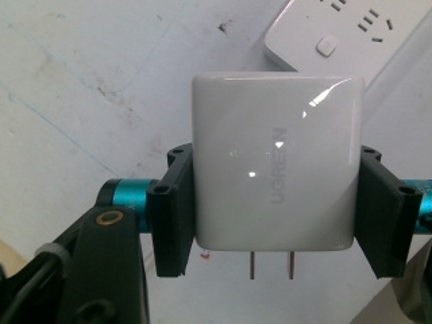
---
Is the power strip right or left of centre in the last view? Right
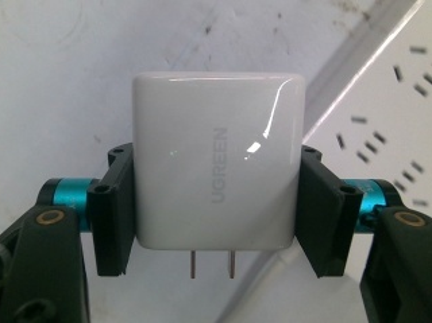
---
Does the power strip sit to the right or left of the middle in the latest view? Right
